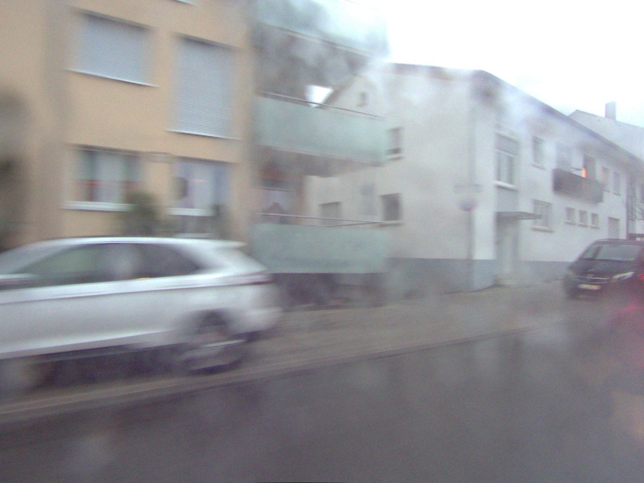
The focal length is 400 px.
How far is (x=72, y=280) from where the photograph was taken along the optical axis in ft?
13.7

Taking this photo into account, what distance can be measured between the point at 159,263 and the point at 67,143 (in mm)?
5167

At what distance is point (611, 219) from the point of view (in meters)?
26.2

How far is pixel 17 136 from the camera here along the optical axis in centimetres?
740

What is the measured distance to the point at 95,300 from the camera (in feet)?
13.8

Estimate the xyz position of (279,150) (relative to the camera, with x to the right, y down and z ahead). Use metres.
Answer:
(-1.07, -2.17, 9.76)

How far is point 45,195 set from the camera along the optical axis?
7779 mm

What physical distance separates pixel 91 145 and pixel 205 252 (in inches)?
207

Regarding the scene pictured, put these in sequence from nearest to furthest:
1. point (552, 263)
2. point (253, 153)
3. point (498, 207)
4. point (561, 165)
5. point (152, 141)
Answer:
point (152, 141)
point (253, 153)
point (498, 207)
point (552, 263)
point (561, 165)

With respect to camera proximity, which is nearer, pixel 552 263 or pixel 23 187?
pixel 23 187

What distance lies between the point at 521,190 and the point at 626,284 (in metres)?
6.40

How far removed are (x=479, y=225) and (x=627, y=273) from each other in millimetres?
4734

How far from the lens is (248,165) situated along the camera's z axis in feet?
31.9

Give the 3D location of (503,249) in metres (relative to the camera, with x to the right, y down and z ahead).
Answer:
(7.64, 0.34, 17.15)

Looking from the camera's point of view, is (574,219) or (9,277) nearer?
(9,277)

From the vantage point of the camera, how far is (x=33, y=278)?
4.00 m

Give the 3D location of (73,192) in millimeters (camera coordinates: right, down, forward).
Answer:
(-5261, -1002, 8149)

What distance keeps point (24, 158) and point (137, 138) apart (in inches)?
85.0

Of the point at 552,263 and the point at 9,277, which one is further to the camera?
the point at 552,263

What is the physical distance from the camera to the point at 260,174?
1156cm

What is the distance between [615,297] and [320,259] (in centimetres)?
942

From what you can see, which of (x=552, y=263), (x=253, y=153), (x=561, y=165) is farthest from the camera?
(x=561, y=165)

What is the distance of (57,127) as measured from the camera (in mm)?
7862
